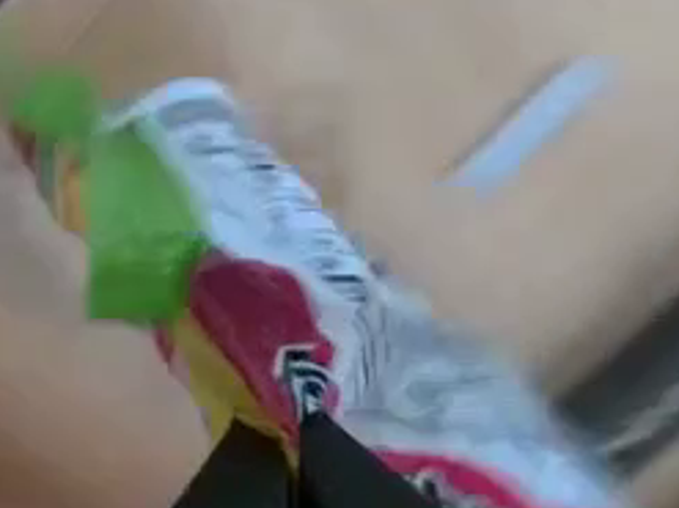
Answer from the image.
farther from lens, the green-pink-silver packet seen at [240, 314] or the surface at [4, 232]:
surface at [4, 232]
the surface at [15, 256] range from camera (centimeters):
21
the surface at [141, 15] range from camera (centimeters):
20
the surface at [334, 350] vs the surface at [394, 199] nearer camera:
surface at [334, 350]
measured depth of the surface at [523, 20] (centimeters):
23
